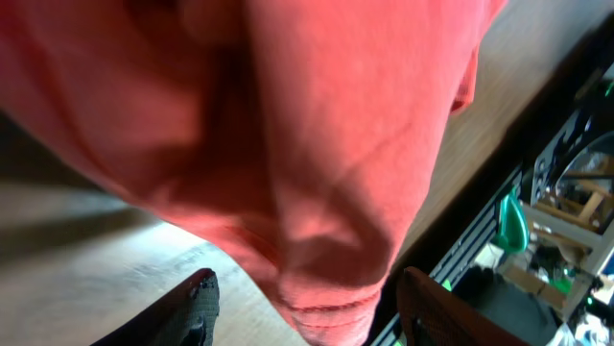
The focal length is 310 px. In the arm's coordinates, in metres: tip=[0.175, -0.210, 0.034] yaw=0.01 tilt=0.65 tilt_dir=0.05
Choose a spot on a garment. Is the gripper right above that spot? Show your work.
Garment: at (247, 111)
Spot straight below the gripper: (304, 281)
Gap right in the picture ≈ -0.004 m
Gap up in the picture ≈ 0.050 m
Picture right, in the arm's axes = (cos(yaw), sin(yaw)) = (cos(0.01), sin(0.01)) = (1.000, 0.010)
Picture up, in the arm's axes = (-sin(yaw), cos(yaw)) = (-0.010, 1.000)
Move = gap right * picture right + gap up * picture up = -0.004 * (1.000, 0.010) + 0.050 * (-0.010, 1.000) = (-0.005, 0.050) m
Target = tip + move = (0.175, -0.210) + (-0.005, 0.050) = (0.170, -0.160) m
Distance to move = sqrt((-0.005)^2 + 0.050^2) = 0.050 m
Lined up (within 0.02 m)? 0.050 >= 0.02, so no
